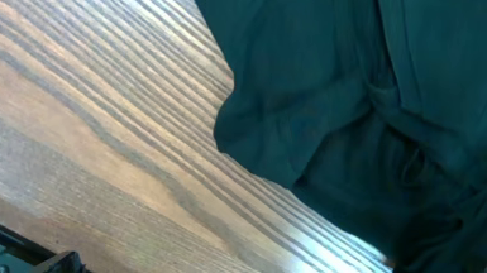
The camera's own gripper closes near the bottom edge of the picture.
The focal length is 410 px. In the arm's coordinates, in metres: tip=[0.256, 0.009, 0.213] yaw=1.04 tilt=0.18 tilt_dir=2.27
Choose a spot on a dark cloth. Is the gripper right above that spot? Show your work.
Dark cloth: at (418, 108)
Going straight down, the gripper lands at: (269, 95)
Offset right in the picture ≈ 0.105 m
Offset up in the picture ≈ -0.008 m
Picture right, in the arm's axes = (cos(yaw), sin(yaw)) = (cos(1.04), sin(1.04)) = (0.506, 0.862)
Picture up, in the arm's axes = (-sin(yaw), cos(yaw)) = (-0.862, 0.506)
Move = offset right * picture right + offset up * picture up = 0.105 * (0.506, 0.862) + (-0.008) * (-0.862, 0.506) = (0.060, 0.086) m
New position = tip + move = (0.256, 0.009) + (0.060, 0.086) = (0.316, 0.095) m
Distance to move = sqrt(0.060^2 + 0.086^2) = 0.105 m
Lined up (within 0.02 m)? 0.105 >= 0.02, so no
